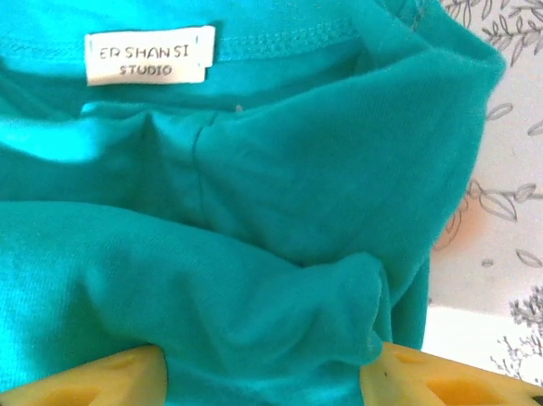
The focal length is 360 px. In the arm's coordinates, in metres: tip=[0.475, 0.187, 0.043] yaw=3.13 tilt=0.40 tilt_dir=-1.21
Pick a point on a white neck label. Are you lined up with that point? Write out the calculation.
White neck label: at (176, 56)
Where the gripper would land: (263, 360)
Gap right in the image ~ -0.028 m
Gap up in the image ~ 0.088 m
Image right, in the arm's axes = (cos(yaw), sin(yaw)) = (cos(3.13), sin(3.13)) = (-1.000, 0.012)
Image up, in the arm's axes = (-sin(yaw), cos(yaw)) = (-0.012, -1.000)
Move = gap right * image right + gap up * image up = -0.028 * (-1.000, 0.012) + 0.088 * (-0.012, -1.000) = (0.027, -0.088) m
Goal = tip + move = (0.475, 0.187) + (0.027, -0.088) = (0.502, 0.099) m
Distance to move = sqrt(0.027**2 + (-0.088)**2) = 0.092 m
Lined up (within 0.02 m)? 0.092 >= 0.02, so no
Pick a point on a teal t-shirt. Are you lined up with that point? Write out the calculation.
Teal t-shirt: at (244, 220)
Where the gripper would land: (263, 360)
Gap right in the image ~ -0.005 m
Gap up in the image ~ 0.036 m
Image right, in the arm's axes = (cos(yaw), sin(yaw)) = (cos(3.13), sin(3.13)) = (-1.000, 0.012)
Image up, in the arm's axes = (-sin(yaw), cos(yaw)) = (-0.012, -1.000)
Move = gap right * image right + gap up * image up = -0.005 * (-1.000, 0.012) + 0.036 * (-0.012, -1.000) = (0.005, -0.036) m
Goal = tip + move = (0.475, 0.187) + (0.005, -0.036) = (0.480, 0.151) m
Distance to move = sqrt(0.005**2 + (-0.036)**2) = 0.036 m
Lined up (within 0.02 m)? 0.036 >= 0.02, so no
